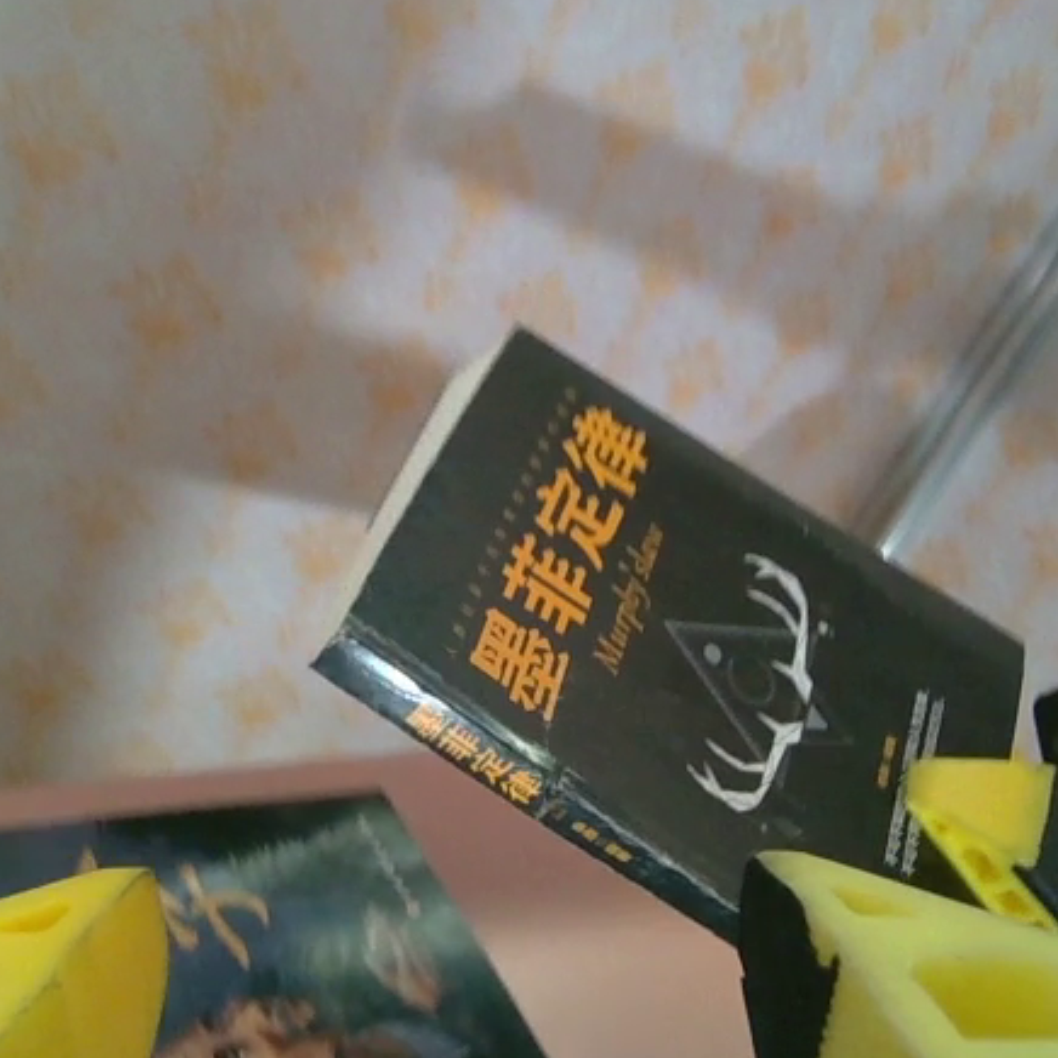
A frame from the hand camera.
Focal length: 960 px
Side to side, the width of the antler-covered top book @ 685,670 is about 178 mm.
